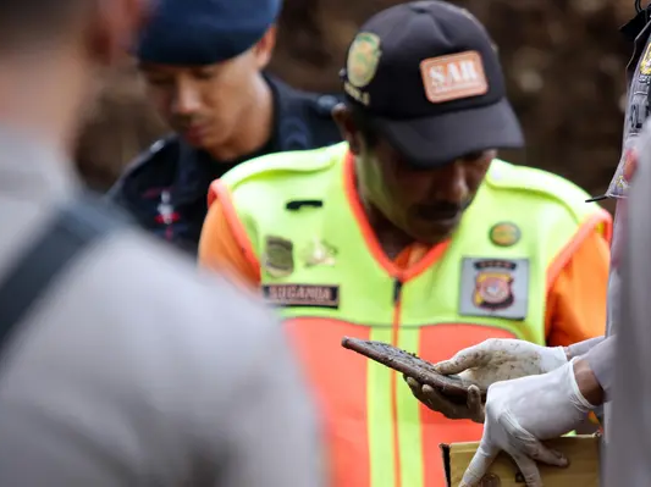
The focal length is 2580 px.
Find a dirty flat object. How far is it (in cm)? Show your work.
Location: (409, 366)
Edge pixels: (345, 337), (485, 398)
Apparent size = √((485 - 345)² + (398 - 337)²) = 153 px
True size ≈ 14.8 cm
Depth = focal length · true size / apparent size = 2580 · 14.8 / 153 = 249.6 cm
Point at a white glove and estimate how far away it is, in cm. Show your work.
Location: (502, 361)
Edge pixels: (436, 367), (566, 355)
Apparent size = √((566 - 436)² + (367 - 355)²) = 131 px
True size ≈ 12.9 cm
Depth = focal length · true size / apparent size = 2580 · 12.9 / 131 = 254.1 cm
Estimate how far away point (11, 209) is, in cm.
162.6
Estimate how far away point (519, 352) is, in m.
2.548
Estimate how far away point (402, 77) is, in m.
2.727
